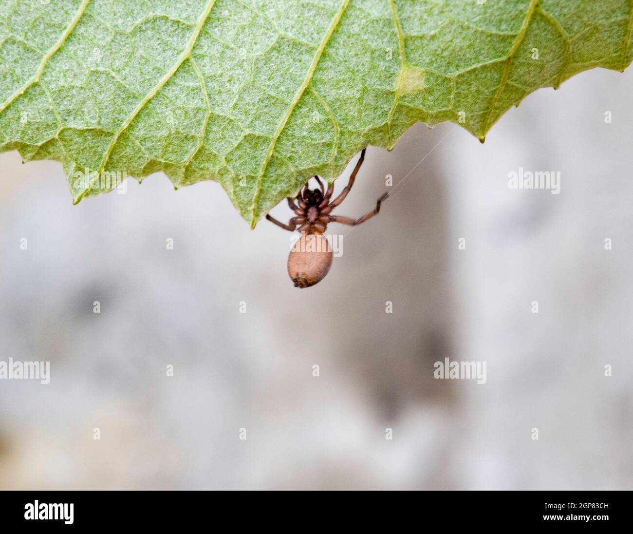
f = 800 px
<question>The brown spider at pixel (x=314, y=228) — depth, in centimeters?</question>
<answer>8.8 centimeters</answer>
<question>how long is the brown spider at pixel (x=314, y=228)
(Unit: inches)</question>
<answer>0.6 inches</answer>
